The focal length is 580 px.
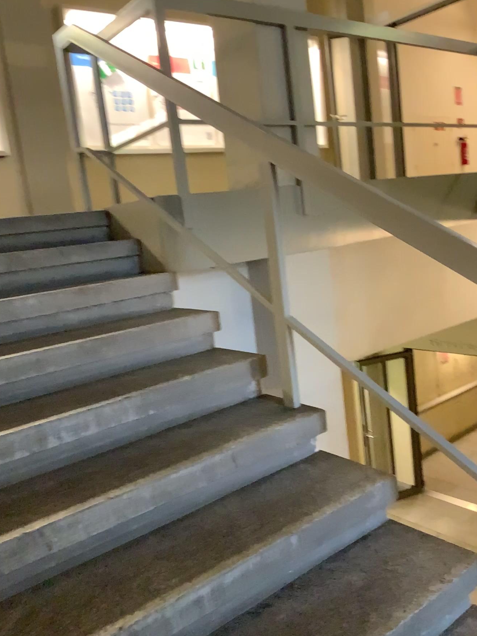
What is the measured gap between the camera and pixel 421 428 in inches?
62.7

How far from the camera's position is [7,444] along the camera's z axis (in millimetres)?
1643

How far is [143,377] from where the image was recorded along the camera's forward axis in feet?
6.83

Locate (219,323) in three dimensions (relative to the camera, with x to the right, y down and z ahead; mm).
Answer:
(-113, 30, 3340)

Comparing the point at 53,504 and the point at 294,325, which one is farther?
the point at 294,325

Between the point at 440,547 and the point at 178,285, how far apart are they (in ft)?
6.01

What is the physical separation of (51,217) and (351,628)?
231 centimetres

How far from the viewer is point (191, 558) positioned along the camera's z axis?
1475 millimetres

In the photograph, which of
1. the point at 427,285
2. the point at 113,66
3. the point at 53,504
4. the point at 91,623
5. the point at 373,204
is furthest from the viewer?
the point at 427,285

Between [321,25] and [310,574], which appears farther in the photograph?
[321,25]

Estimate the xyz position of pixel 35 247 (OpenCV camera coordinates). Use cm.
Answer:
(-95, -33, 270)

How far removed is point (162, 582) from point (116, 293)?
4.24 ft

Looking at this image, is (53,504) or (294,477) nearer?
(53,504)

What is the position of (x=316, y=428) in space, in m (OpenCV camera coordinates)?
(0.28, 0.39, 2.03)

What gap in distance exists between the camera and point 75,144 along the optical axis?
9.86ft

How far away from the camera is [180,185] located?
100 inches

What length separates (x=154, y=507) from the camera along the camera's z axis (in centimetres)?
162

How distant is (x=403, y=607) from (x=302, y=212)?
89.9 inches

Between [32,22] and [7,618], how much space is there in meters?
2.64

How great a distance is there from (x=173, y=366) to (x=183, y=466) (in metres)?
0.60

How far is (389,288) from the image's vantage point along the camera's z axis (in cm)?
424

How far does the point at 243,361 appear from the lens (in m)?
2.19

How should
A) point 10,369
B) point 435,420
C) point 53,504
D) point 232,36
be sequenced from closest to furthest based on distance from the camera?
point 53,504 < point 10,369 < point 232,36 < point 435,420
